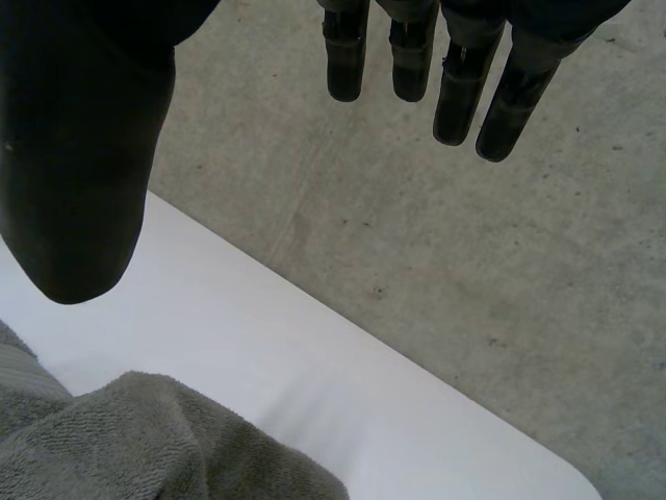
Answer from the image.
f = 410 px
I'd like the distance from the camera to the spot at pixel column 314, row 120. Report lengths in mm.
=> The spot at pixel column 314, row 120 sits about 710 mm away.
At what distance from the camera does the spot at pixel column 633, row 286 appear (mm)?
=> 590 mm, roughly.
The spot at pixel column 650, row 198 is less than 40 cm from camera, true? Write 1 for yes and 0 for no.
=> 0
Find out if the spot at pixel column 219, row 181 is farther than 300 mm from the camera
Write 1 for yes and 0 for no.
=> 1
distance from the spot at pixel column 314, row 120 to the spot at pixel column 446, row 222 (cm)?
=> I get 28.4 cm.
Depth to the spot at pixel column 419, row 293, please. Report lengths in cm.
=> Roughly 69.4 cm from the viewpoint.
